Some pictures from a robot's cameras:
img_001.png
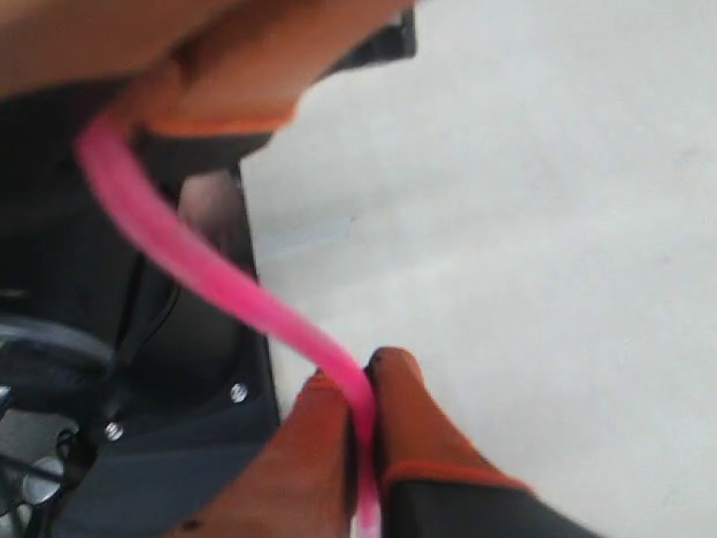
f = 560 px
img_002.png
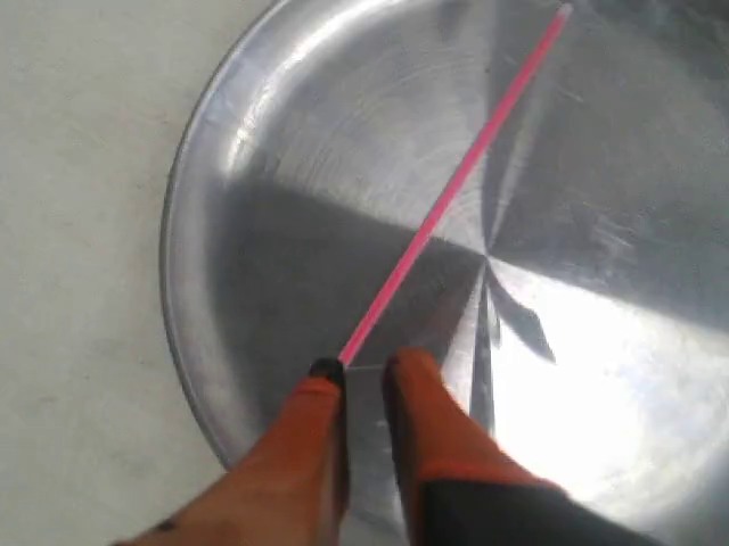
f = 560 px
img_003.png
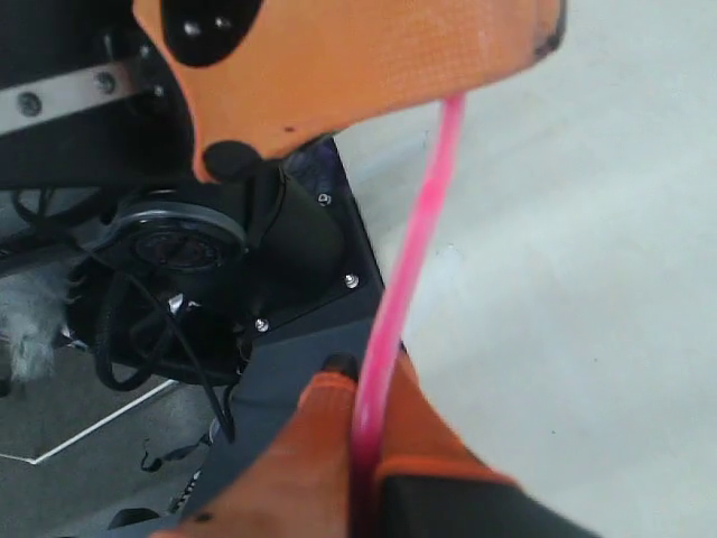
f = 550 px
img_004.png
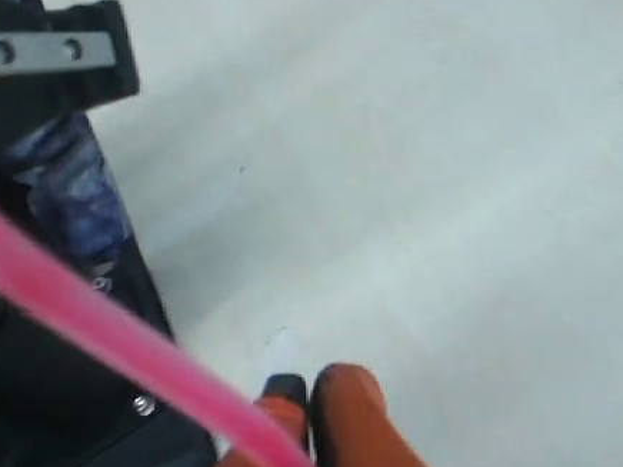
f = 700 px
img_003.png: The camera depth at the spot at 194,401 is 155.4 centimeters.
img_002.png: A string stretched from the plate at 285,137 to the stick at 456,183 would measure 7.6 centimeters.
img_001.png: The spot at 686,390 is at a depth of 30.7 centimeters.
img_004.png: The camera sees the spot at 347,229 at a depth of 35.2 centimeters.
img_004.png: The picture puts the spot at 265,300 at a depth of 35.2 centimeters.
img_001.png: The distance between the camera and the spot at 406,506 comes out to 6.7 centimeters.
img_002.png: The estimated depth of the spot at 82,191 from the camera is 25.7 centimeters.
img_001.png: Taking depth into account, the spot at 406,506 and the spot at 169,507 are 28.4 centimeters apart.
